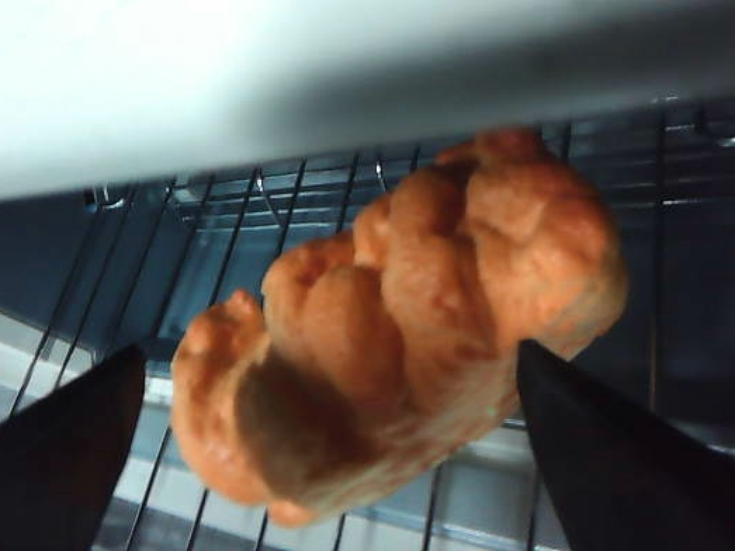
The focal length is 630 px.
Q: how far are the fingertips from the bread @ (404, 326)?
About 15 millimetres straight-line.
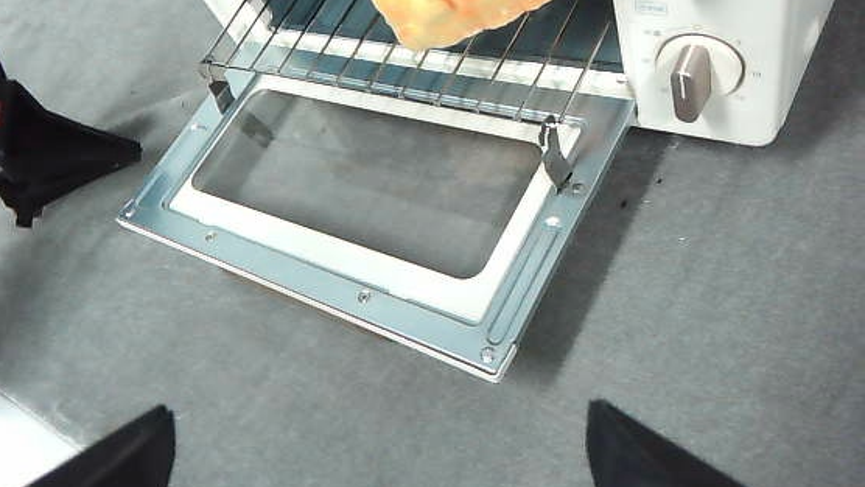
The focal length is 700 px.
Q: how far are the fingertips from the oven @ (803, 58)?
About 303 millimetres straight-line.
